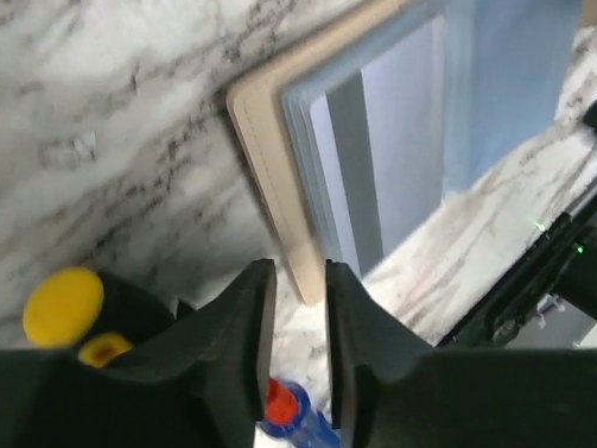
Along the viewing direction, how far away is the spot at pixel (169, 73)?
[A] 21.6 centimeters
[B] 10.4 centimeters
B
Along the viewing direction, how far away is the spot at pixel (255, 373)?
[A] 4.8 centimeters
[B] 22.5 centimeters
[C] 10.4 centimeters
C
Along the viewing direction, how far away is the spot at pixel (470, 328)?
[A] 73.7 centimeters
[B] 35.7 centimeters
B
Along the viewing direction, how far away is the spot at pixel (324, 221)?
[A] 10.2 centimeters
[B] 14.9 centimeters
B
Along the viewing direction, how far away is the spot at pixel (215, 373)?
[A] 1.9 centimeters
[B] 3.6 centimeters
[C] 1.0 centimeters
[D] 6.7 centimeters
D
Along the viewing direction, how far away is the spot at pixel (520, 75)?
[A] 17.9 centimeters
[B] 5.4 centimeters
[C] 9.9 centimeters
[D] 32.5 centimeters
A
